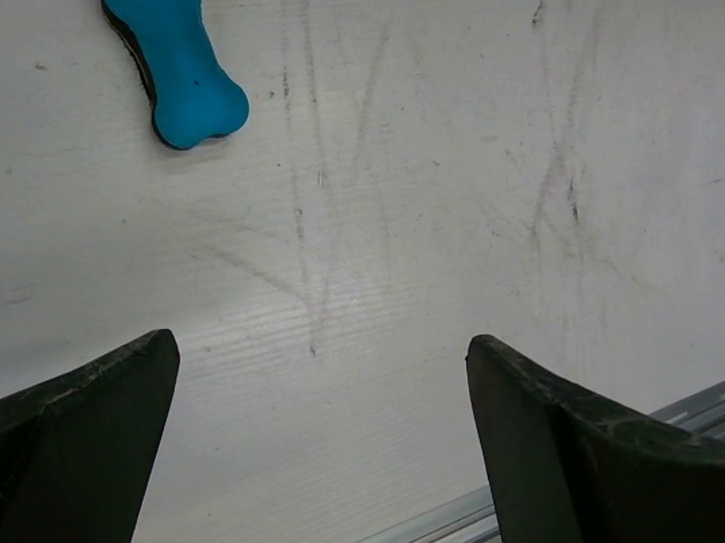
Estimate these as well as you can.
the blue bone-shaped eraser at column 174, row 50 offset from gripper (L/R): left by 6.0 cm
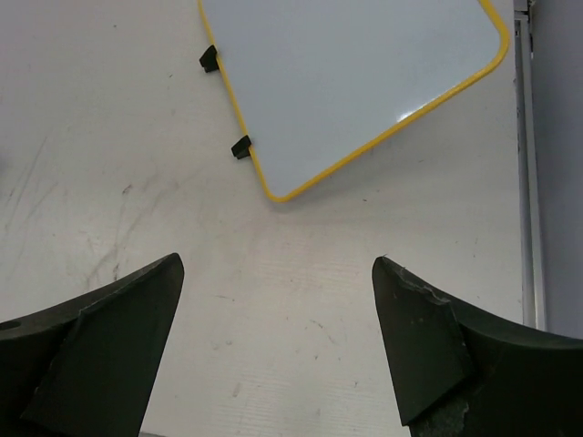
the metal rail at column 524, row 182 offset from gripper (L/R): right by 31.0 cm
